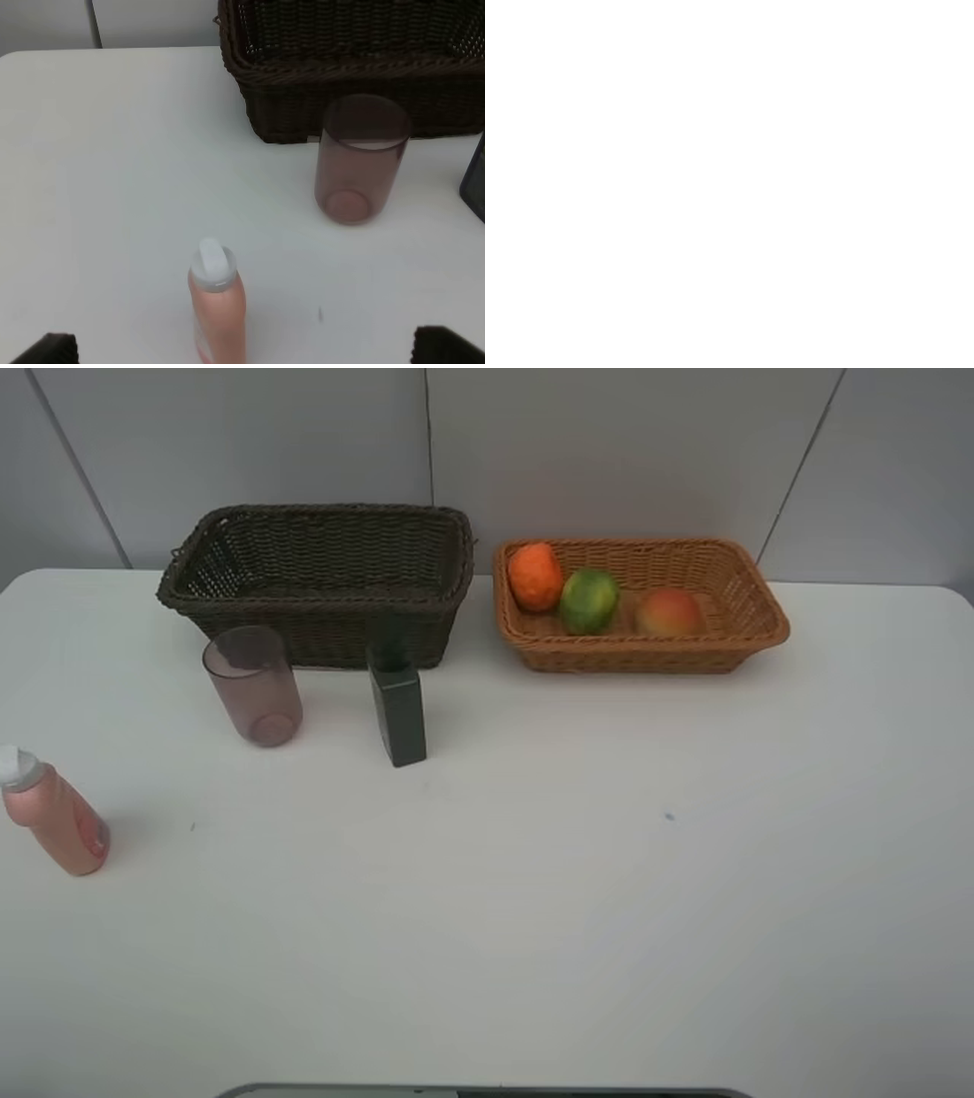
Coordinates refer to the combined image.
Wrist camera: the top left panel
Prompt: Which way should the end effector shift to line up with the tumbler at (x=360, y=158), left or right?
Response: right

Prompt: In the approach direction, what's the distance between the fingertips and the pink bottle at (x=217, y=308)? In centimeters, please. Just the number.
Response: 16.9

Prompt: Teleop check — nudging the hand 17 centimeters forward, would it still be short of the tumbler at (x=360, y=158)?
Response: Yes.

